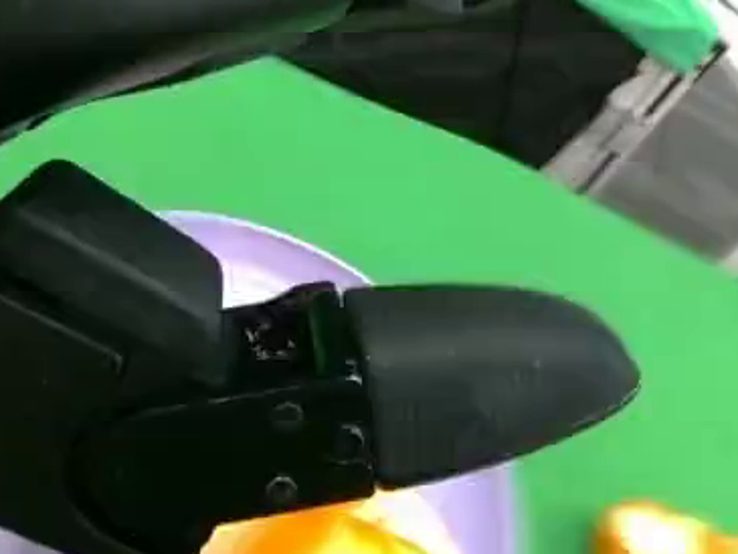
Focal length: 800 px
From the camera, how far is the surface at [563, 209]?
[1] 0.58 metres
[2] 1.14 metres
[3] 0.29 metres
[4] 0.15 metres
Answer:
[1]
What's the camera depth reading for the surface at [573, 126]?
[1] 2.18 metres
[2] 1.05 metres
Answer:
[2]
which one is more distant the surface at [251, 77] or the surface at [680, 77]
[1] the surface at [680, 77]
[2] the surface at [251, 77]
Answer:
[1]
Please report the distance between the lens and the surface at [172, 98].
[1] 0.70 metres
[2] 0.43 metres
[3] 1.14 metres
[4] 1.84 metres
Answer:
[2]
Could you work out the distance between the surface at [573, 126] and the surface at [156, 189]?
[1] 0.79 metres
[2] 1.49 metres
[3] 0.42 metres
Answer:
[1]
